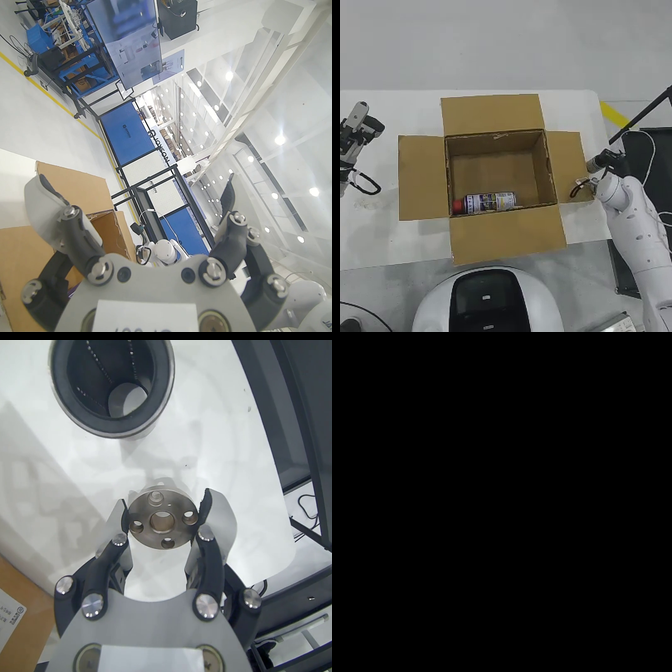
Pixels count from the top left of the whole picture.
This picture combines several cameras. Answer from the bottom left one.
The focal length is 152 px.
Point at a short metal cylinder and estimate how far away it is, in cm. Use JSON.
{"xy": [111, 387], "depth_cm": 11.1}
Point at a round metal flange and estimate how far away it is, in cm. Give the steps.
Location: (161, 522)
Opposite edges: (130, 519), (198, 515)
Span in the image = √((198 - 130)² + (519 - 515)²) = 68 px
Real span ≈ 5.1 cm
Distance from the camera = focal length · real span / span in the image = 152 · 5.1 / 68 = 11.4 cm
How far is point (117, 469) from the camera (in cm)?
14.0
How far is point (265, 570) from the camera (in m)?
0.194
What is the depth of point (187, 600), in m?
0.059
